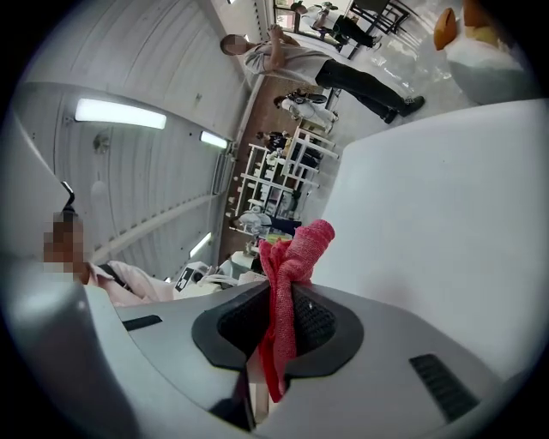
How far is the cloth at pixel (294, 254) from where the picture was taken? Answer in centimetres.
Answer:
approx. 10.4 centimetres
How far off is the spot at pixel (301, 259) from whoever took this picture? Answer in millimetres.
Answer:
approx. 102 millimetres
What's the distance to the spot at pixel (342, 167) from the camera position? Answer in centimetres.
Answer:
approx. 29.8 centimetres
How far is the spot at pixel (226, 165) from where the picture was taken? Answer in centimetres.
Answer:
approx. 398.7 centimetres
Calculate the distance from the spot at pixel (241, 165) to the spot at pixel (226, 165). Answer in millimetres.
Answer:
approx. 501 millimetres
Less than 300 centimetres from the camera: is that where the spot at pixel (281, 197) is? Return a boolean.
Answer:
false
